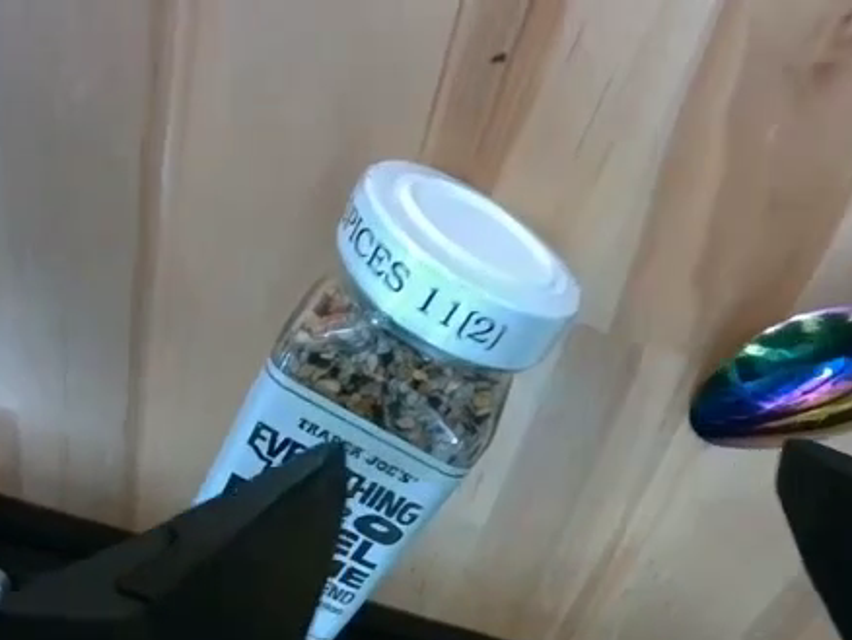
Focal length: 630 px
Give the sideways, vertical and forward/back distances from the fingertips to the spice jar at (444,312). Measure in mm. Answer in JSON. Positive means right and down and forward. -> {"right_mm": -21, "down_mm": -26, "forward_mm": 6}
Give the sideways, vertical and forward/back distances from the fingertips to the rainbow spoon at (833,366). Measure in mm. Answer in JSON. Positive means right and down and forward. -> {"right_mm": 57, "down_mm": -9, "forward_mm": 25}
